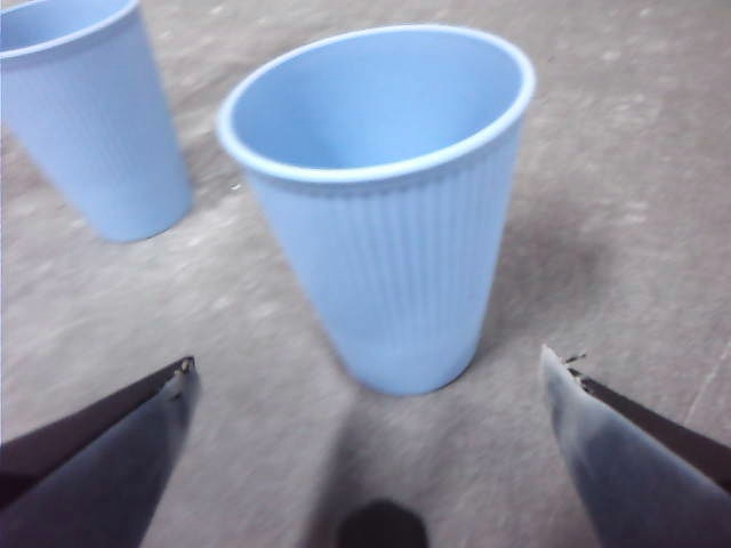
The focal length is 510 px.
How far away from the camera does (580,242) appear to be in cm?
23.7

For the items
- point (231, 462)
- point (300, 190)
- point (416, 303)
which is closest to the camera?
point (300, 190)

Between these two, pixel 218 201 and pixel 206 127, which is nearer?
pixel 218 201

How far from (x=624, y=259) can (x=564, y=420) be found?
0.150 m

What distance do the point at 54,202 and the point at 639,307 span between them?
332mm

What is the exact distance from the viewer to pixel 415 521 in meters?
0.161

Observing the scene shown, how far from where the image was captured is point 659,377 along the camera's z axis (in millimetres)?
184

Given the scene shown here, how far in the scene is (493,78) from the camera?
0.491ft

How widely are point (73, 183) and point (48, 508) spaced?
8.81 inches

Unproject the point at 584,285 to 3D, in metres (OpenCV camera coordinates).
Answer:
(0.089, 0.006, 0.218)

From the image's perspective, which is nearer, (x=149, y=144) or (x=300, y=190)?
(x=300, y=190)

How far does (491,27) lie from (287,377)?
13.96 inches

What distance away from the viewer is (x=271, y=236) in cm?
27.0

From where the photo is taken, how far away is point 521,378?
0.629 ft

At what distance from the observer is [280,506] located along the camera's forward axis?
17.0cm

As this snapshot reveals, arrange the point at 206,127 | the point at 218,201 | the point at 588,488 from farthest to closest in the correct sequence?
the point at 206,127, the point at 218,201, the point at 588,488

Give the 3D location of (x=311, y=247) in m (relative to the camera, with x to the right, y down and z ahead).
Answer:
(-0.017, -0.007, 0.136)

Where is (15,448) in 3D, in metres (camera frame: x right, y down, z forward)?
(-0.049, 0.024, 0.070)

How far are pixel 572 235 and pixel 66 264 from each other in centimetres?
25.9

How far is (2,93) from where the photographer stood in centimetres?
21.1

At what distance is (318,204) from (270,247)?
0.150 metres

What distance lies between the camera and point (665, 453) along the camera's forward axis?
72 mm

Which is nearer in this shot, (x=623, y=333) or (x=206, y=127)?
(x=623, y=333)
